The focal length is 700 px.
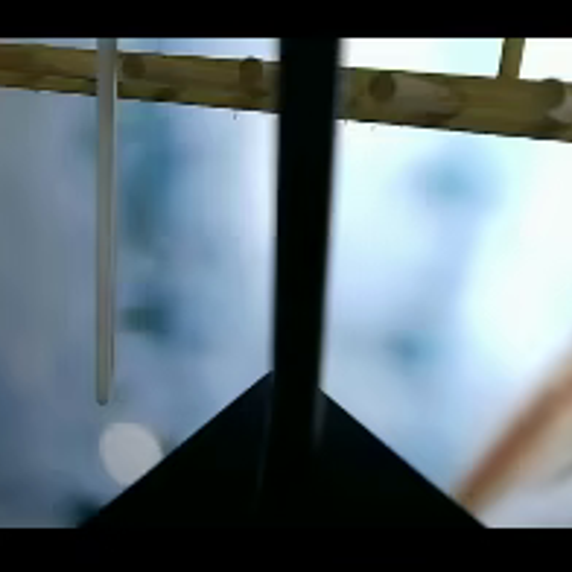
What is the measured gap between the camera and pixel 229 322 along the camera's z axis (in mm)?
345

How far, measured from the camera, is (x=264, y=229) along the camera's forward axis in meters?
0.330

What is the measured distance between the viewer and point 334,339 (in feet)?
1.053

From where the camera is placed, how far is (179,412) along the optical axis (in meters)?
0.365

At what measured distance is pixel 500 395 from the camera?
294 millimetres

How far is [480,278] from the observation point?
0.290 m

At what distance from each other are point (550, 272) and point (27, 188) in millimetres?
276

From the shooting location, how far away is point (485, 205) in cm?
28.5

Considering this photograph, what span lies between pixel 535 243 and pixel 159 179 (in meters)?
0.180

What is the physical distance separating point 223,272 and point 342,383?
0.079 meters

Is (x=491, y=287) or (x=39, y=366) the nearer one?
(x=491, y=287)

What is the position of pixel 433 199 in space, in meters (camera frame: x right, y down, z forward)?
(0.061, -0.036, 0.293)

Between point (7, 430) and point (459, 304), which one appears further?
point (7, 430)

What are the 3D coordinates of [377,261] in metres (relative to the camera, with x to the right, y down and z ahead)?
(0.040, -0.011, 0.307)

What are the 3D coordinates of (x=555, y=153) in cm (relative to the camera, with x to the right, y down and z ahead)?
(10.3, -5.1, 27.2)

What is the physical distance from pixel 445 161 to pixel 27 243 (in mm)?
237

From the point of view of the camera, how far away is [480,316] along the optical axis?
29.2cm

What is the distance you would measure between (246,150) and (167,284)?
8.1 cm

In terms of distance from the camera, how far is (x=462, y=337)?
29.6 cm

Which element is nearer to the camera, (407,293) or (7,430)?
(407,293)
